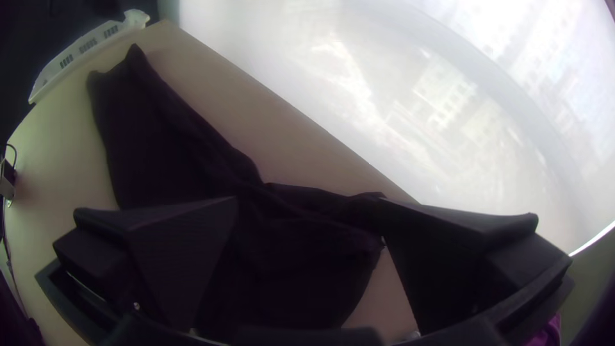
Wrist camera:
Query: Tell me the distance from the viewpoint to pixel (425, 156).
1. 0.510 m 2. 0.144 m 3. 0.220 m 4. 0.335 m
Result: 1
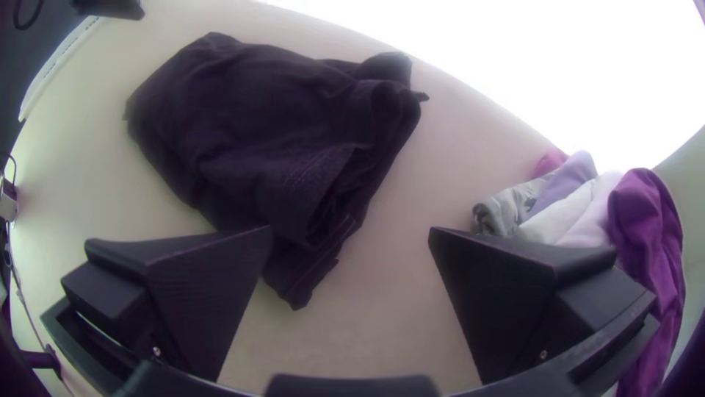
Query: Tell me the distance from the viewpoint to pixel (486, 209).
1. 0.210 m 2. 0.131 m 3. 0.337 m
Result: 1
